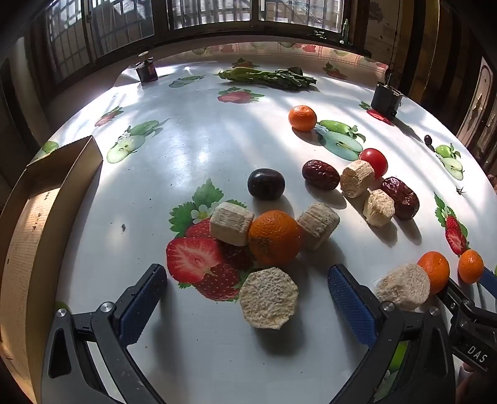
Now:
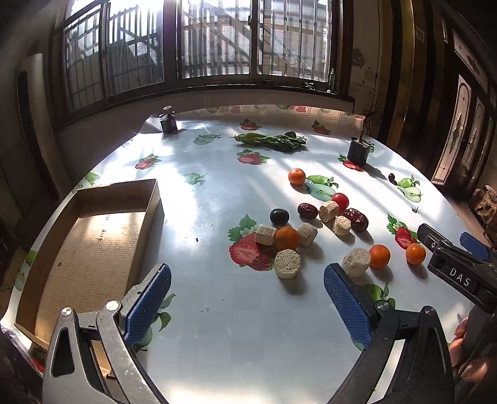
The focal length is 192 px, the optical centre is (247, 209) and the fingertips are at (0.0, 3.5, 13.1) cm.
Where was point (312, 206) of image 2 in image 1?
[329, 167]
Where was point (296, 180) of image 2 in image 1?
[302, 123]
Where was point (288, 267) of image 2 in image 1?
[269, 313]
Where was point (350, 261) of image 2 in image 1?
[397, 295]
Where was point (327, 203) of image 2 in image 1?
[356, 165]
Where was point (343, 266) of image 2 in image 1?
[378, 295]
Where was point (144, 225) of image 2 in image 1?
[58, 208]
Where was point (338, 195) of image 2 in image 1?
[371, 151]
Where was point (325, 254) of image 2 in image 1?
[348, 263]
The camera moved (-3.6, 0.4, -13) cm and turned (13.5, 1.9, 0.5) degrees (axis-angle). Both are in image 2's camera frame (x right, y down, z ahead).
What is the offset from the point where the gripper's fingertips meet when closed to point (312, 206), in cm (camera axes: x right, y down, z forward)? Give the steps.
In image 1: (329, 167)
Lens distortion: small
Without the rotation = (329, 167) rotated by (-13.5, -1.9, -0.5) degrees = (320, 212)
Shift in x = 320 - 312 = 8 px, too small to triangulate
Depth by eye: about 27.9 cm
Right of the camera: about 9.8 cm
Down from the camera: about -0.5 cm
From the fingertips = (right, down, depth) - fingertips = (9.8, -0.5, 27.9) - (0.0, 3.5, 13.1) = (9.8, -4.0, 14.8) cm
Between the fingers? no
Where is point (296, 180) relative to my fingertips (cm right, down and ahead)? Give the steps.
In image 1: (302, 123)
Lens distortion: too large to triangulate
Depth by eye: about 34.3 cm
Right of the camera: about 9.1 cm
Down from the camera: about -5.4 cm
From the fingertips = (right, down, depth) - fingertips = (9.1, -5.4, 34.3) - (0.0, 3.5, 13.1) = (9.1, -8.9, 21.2) cm
Between the fingers? no
